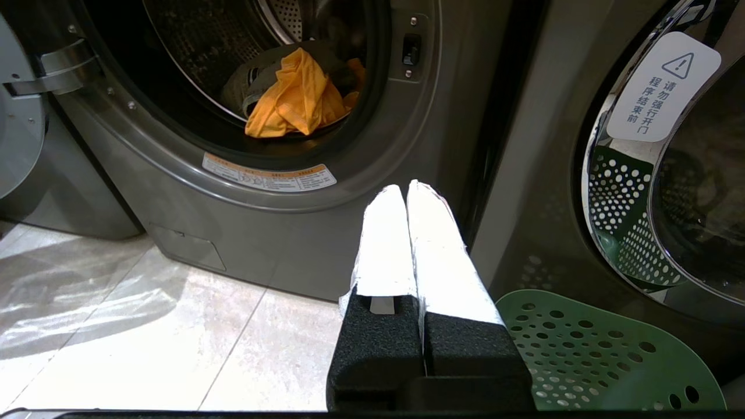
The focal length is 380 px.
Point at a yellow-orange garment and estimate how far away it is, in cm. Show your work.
Location: (301, 103)
Edges: (245, 131), (328, 77)
Size in the image = sqrt((328 - 245)^2 + (131 - 77)^2) = 99 px
Real size: about 17.0 cm
Distance = focal length * real size / size in the image = 380 * 17.0 / 99 = 65.3 cm
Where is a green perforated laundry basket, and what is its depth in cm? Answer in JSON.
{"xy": [609, 364], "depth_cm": 56.6}
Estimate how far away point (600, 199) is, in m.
0.44
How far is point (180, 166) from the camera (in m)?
0.65
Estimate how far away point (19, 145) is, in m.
0.55
